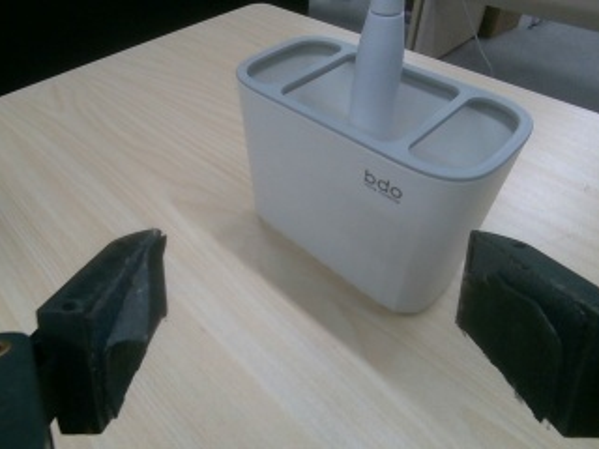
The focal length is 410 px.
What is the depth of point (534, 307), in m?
0.074
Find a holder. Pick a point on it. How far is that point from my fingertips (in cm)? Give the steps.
Where the fingertips would meet: at (306, 248), depth: about 11.2 cm
Holder: at (375, 204), depth: about 19.5 cm
Ahead = object depth - fingertip depth = 19.5 - 11.2 = 8.3 cm
Right of the fingertips: about 3.9 cm
Down from the fingertips: about -1.6 cm
Distance = sqrt(ahead^2 + right^2 + down^2) = sqrt(8.3^2 + 3.9^2 + (-1.6)^2) = 9.3 cm
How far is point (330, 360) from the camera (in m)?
0.231
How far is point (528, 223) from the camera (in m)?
0.294
